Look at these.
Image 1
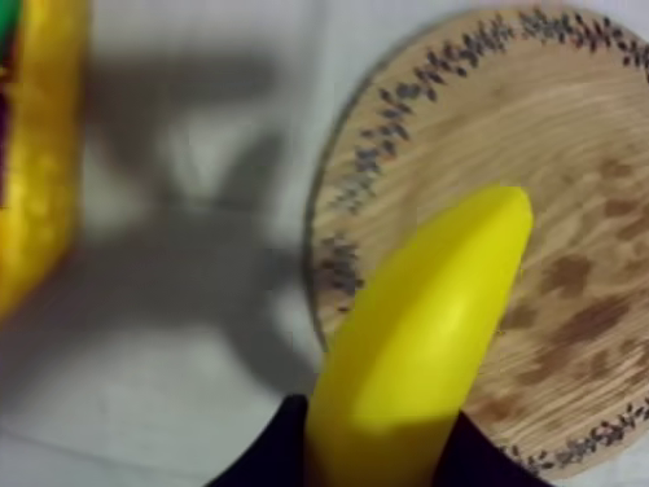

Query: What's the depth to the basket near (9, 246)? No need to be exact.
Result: 185 mm
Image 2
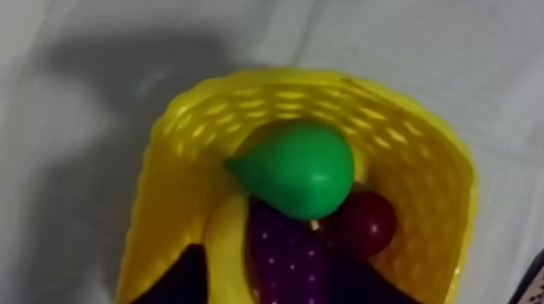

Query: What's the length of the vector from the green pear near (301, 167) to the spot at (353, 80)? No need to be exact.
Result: 74 mm
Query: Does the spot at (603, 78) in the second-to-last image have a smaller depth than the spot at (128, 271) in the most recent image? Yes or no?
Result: no
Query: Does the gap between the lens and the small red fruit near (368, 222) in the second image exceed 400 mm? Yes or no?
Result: no
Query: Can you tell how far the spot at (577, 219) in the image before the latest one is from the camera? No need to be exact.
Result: 295 mm
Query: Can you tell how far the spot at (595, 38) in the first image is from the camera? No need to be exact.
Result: 272 mm
